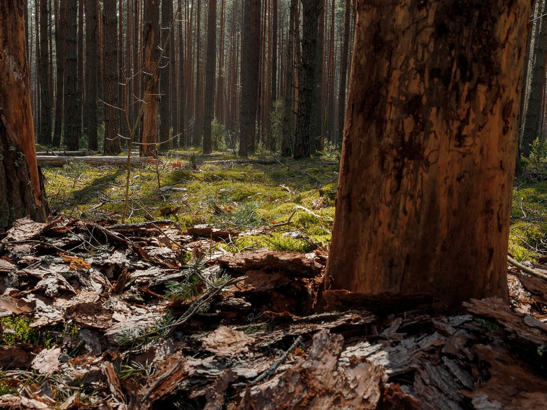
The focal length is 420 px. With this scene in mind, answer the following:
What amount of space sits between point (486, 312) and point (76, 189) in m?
5.63

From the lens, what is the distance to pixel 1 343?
6.72ft

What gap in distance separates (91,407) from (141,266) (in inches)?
55.8

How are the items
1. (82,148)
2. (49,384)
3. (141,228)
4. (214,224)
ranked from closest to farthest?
(49,384), (141,228), (214,224), (82,148)

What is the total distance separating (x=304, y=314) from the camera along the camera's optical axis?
7.96 feet

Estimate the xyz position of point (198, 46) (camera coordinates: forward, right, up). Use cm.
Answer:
(2971, -531, 1109)

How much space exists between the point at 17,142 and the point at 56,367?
82.5 inches

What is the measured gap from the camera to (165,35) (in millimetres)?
16239

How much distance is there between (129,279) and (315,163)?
8.29 meters

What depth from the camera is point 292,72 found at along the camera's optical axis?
628 inches

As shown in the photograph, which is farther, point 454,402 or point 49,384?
point 49,384

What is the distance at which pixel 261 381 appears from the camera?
1.68 m

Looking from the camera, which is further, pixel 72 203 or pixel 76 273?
pixel 72 203

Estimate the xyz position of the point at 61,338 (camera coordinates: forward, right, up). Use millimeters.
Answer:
(2149, -1124, -707)

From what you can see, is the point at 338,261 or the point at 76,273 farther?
the point at 76,273

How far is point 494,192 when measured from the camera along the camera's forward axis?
1.93m

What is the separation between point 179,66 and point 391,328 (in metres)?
26.4

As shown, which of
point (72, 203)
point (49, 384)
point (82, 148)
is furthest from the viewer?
point (82, 148)

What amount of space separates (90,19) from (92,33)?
410mm

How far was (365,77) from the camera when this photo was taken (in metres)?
1.96

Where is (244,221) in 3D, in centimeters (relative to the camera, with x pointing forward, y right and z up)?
(421, -30, -16)

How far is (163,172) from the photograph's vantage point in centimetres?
774

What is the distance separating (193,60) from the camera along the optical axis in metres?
33.6
